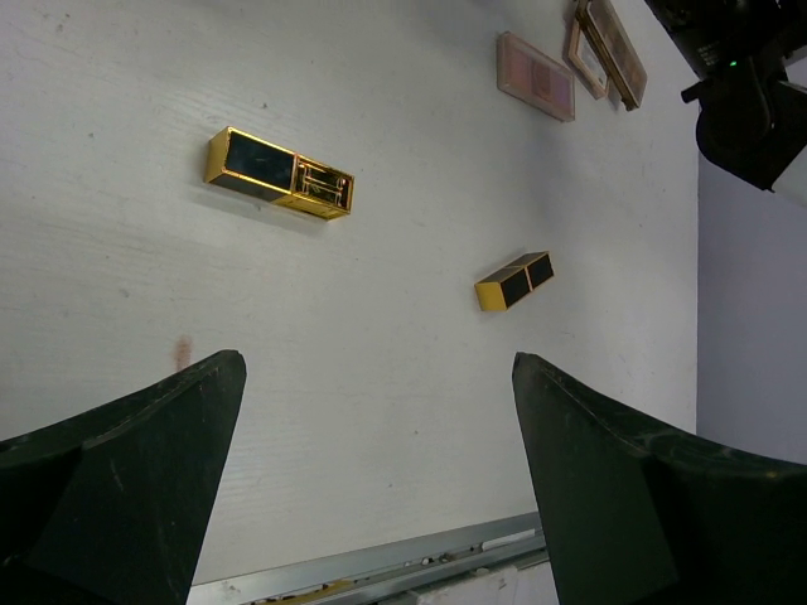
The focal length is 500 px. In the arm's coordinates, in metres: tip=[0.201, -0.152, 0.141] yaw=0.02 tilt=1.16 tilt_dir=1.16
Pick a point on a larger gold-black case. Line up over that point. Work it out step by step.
Larger gold-black case: pixel (280, 174)
Where the gripper would land: (206, 360)
Offset right in the image ~ 0.023 m
Offset up in the image ~ 0.092 m
Image right, in the arm's axes = (cos(yaw), sin(yaw)) = (cos(0.02), sin(0.02)) = (1.000, 0.020)
Image up, in the arm's axes = (-sin(yaw), cos(yaw)) = (-0.020, 1.000)
Move = offset right * image right + offset up * image up = 0.023 * (1.000, 0.020) + 0.092 * (-0.020, 1.000) = (0.021, 0.092) m
Goal = tip + move = (0.201, -0.152) + (0.021, 0.092) = (0.222, -0.060) m
Length of the move = sqrt(0.021**2 + 0.092**2) = 0.094 m
Lined up already (within 0.02 m)? 0.094 >= 0.02, so no
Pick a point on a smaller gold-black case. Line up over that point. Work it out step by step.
Smaller gold-black case: pixel (515, 279)
Where the gripper would land: (206, 360)
Offset right in the image ~ 0.218 m
Offset up in the image ~ 0.059 m
Image right, in the arm's axes = (cos(yaw), sin(yaw)) = (cos(0.02), sin(0.02)) = (1.000, 0.020)
Image up, in the arm's axes = (-sin(yaw), cos(yaw)) = (-0.020, 1.000)
Move = offset right * image right + offset up * image up = 0.218 * (1.000, 0.020) + 0.059 * (-0.020, 1.000) = (0.217, 0.063) m
Goal = tip + move = (0.201, -0.152) + (0.217, 0.063) = (0.418, -0.089) m
Length of the move = sqrt(0.217**2 + 0.063**2) = 0.226 m
Lined up already (within 0.02 m)? 0.226 >= 0.02, so no
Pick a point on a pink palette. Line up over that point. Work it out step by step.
Pink palette: pixel (536, 77)
Where the gripper would land: (206, 360)
Offset right in the image ~ 0.267 m
Offset up in the image ~ 0.241 m
Image right, in the arm's axes = (cos(yaw), sin(yaw)) = (cos(0.02), sin(0.02)) = (1.000, 0.020)
Image up, in the arm's axes = (-sin(yaw), cos(yaw)) = (-0.020, 1.000)
Move = offset right * image right + offset up * image up = 0.267 * (1.000, 0.020) + 0.241 * (-0.020, 1.000) = (0.262, 0.246) m
Goal = tip + move = (0.201, -0.152) + (0.262, 0.246) = (0.463, 0.094) m
Length of the move = sqrt(0.262**2 + 0.246**2) = 0.359 m
Lined up already (within 0.02 m)? 0.359 >= 0.02, so no
